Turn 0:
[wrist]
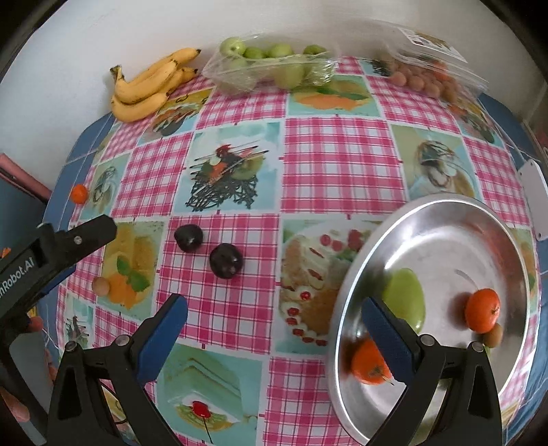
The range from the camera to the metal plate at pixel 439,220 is 5.6 inches.
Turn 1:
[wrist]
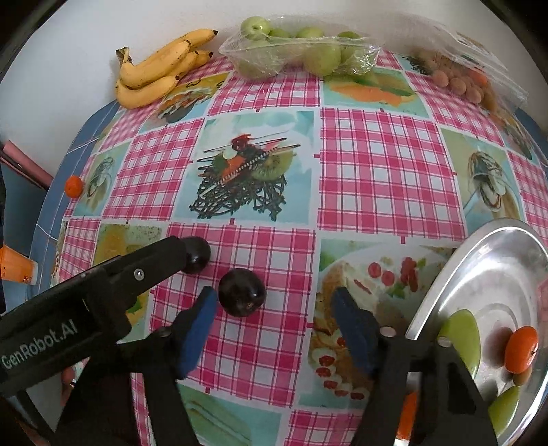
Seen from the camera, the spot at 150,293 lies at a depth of 5.9 inches.
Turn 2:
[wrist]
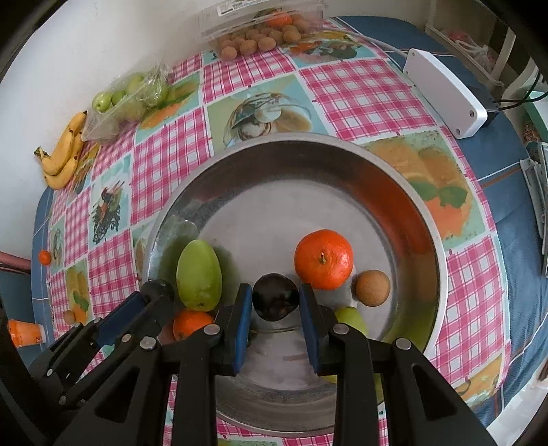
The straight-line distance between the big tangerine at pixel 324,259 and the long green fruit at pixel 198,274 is 3.4 inches.
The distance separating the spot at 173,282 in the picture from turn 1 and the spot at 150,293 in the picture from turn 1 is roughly 1.1 inches.
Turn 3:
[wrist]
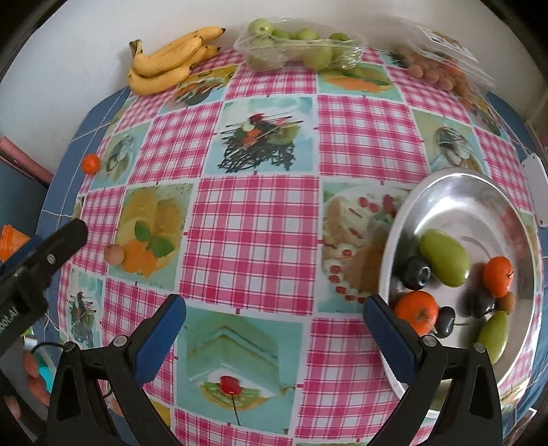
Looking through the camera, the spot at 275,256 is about 6.8 inches away.
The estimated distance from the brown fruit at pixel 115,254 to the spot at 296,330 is 8.0 inches.
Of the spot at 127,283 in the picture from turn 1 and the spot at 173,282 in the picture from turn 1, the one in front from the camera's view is the spot at 127,283 in the picture from turn 1.
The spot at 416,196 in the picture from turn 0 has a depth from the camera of 6.6 inches.
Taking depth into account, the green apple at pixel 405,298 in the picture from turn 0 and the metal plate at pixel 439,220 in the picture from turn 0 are 3.2 inches apart.
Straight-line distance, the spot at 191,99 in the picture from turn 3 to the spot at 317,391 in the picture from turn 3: 15.4 inches.
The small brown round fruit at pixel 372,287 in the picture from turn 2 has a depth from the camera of 4.9 inches.
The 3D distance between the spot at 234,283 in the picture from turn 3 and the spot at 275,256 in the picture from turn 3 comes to 1.6 inches.
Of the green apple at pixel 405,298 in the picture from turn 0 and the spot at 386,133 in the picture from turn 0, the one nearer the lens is the green apple at pixel 405,298 in the picture from turn 0.
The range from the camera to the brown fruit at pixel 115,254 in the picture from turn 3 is 7.2 inches.
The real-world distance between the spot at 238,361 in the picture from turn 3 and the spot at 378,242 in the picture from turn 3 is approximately 6.1 inches.
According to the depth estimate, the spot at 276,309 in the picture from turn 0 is 6.4 inches from the camera.
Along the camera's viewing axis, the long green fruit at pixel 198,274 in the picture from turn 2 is 5.6 inches out.
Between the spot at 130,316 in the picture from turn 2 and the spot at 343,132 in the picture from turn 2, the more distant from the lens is the spot at 343,132 in the picture from turn 2.
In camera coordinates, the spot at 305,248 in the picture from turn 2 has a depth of 5.1 inches.
